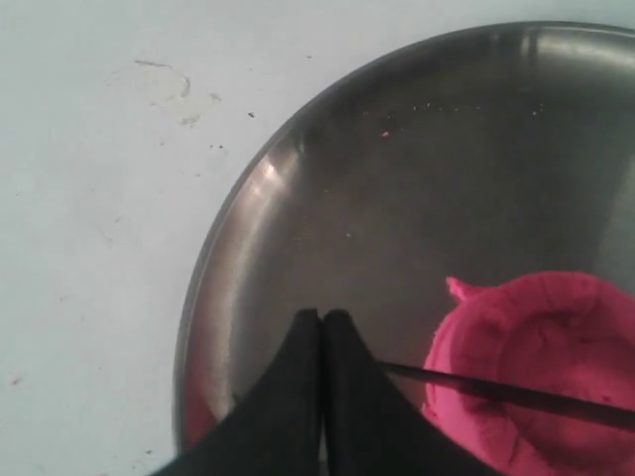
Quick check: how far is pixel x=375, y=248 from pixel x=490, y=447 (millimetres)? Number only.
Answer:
76
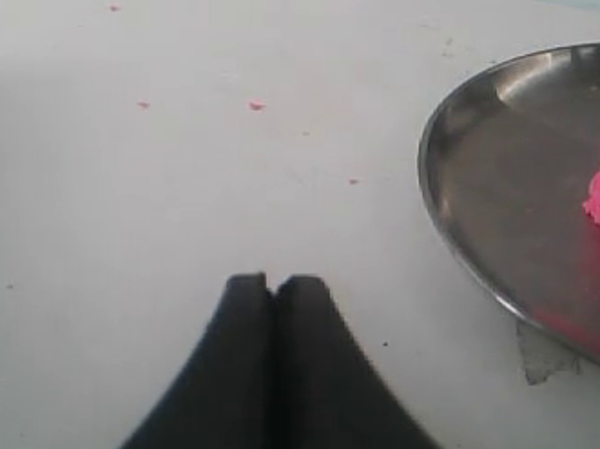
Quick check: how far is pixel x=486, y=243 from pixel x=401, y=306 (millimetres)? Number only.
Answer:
55
